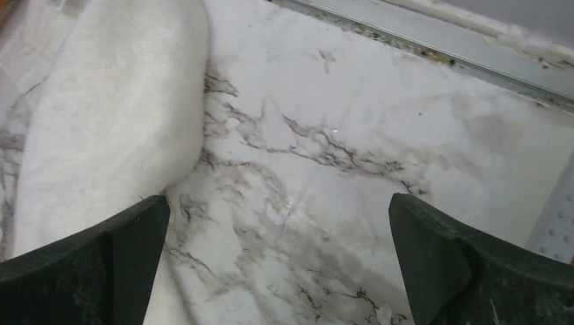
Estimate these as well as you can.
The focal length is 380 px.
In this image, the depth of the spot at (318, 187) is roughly 23.2 centimetres.
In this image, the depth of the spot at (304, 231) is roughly 22.9 centimetres.
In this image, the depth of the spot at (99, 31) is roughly 24.5 centimetres.
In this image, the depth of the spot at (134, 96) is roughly 23.4 centimetres.
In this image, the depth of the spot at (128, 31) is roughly 24.2 centimetres.
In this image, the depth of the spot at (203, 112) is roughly 27.0 centimetres.
